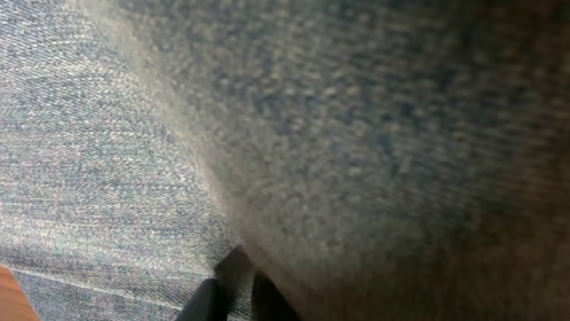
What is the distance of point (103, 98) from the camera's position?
0.344 ft

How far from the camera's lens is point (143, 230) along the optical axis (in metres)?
0.117

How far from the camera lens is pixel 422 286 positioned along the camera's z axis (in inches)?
3.23

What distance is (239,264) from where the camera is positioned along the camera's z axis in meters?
0.107

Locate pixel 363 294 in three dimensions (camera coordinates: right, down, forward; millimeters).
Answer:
(15, 26, 86)

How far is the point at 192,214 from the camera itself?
0.356ft

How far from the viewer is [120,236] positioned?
122 mm

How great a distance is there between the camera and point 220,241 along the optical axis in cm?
10.8

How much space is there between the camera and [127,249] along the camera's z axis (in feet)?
0.408

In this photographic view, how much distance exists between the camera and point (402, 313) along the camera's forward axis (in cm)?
8.6

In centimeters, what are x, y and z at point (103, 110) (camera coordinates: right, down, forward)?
(-4.7, -1.3, 10.6)
